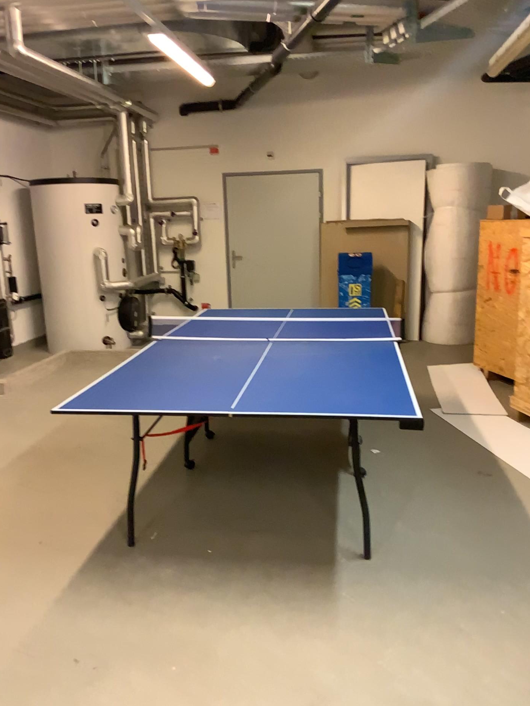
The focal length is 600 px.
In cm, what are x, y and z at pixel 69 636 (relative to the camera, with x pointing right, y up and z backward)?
(-73, -106, -227)

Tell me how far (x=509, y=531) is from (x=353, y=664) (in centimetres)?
119

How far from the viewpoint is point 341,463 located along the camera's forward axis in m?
3.78

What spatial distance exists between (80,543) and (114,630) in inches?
27.9

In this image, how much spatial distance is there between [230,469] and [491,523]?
152cm

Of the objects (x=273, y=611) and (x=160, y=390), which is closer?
(x=273, y=611)

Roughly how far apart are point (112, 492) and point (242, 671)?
5.26ft

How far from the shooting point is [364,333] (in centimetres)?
369

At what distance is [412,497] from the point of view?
3.26 metres

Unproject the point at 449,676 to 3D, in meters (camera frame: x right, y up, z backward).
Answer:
(0.62, -1.08, -2.03)

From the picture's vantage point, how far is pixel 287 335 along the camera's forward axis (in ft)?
12.1

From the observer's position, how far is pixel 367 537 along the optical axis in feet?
8.97

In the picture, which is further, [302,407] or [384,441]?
[384,441]

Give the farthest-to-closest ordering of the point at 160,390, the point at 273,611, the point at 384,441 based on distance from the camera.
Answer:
1. the point at 384,441
2. the point at 160,390
3. the point at 273,611

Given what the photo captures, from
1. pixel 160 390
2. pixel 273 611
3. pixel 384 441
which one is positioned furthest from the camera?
pixel 384 441

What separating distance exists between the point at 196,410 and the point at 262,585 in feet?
2.64

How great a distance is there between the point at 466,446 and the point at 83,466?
2.46 meters

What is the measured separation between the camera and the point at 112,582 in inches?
102

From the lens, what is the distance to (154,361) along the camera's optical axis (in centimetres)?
322

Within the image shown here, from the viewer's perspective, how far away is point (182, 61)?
4700 millimetres

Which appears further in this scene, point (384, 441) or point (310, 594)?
point (384, 441)

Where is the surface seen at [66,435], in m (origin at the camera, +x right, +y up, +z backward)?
(-1.43, -0.59, -4.35)

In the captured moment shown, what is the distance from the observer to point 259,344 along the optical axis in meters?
3.51
